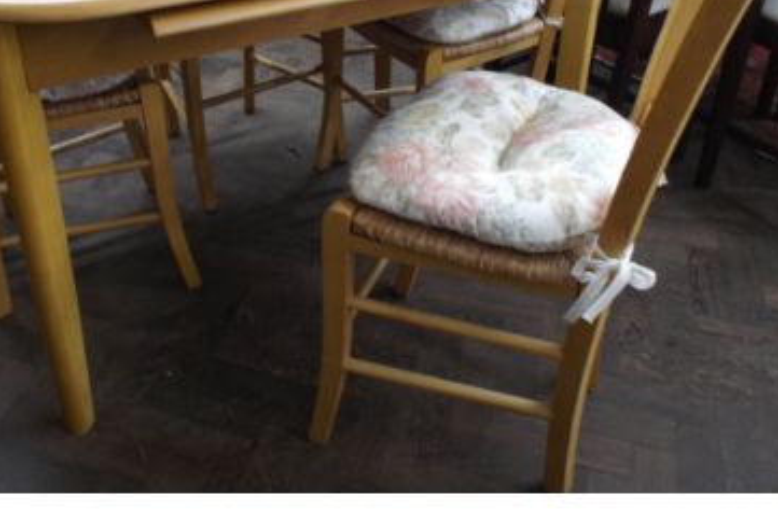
What's your best estimate of how long the floral seat cushion @ [496, 162] is (feet)? -> approx. 1.3 feet
